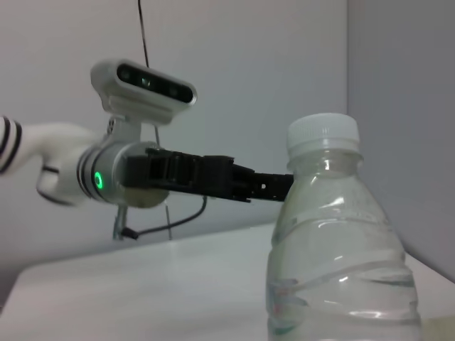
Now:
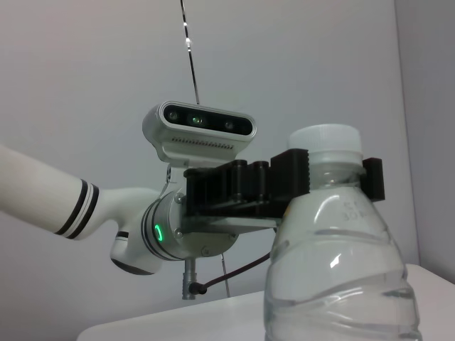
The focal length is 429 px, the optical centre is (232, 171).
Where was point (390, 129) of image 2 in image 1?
[333, 87]
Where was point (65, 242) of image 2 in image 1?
[4, 181]
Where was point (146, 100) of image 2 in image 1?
[91, 39]
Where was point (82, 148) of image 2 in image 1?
[22, 85]
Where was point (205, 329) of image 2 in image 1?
[145, 268]
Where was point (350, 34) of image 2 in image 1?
out of view
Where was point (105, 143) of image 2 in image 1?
[46, 82]
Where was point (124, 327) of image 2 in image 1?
[66, 265]
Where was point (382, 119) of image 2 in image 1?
[326, 76]
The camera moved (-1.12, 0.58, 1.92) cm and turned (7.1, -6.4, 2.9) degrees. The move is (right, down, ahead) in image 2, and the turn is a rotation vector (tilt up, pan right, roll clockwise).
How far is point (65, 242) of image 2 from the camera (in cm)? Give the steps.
Match in image 1: (4, 181)
Lens distortion: small
With the camera's turn undone = (4, 181) rotated by (-7.1, 6.4, -2.9) degrees = (62, 243)
Parallax in x = 62 - 65 = -3 px, too small to triangulate
Depth ≈ 71.0 cm
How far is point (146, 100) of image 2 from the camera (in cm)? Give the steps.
Match in image 1: (91, 39)
Lens distortion: small
With the camera's turn undone = (91, 39) rotated by (-7.1, 6.4, -2.9) degrees = (141, 104)
Parallax in x = 141 - 146 = -5 px, too small to triangulate
Depth ≈ 72.6 cm
